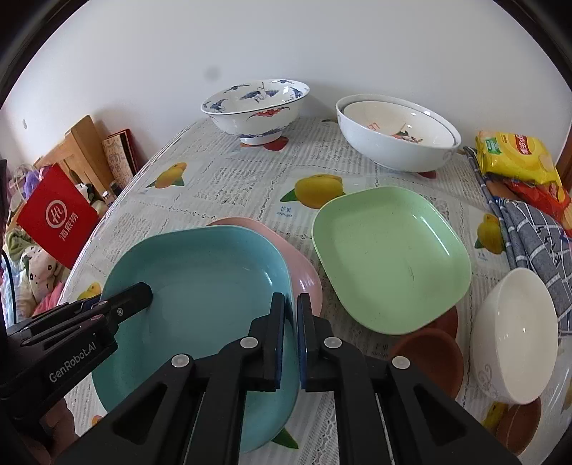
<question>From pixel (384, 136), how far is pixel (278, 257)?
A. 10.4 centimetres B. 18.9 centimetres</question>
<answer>B.</answer>
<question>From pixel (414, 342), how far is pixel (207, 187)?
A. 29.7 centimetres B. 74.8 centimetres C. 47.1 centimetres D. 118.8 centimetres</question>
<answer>A.</answer>
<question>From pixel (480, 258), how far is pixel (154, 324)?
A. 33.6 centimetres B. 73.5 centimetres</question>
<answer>A.</answer>
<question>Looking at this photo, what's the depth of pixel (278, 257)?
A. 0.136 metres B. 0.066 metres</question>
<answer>A.</answer>
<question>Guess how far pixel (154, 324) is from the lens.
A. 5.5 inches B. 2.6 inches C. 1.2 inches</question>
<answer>A.</answer>
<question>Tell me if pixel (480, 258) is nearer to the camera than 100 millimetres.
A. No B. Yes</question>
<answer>A.</answer>
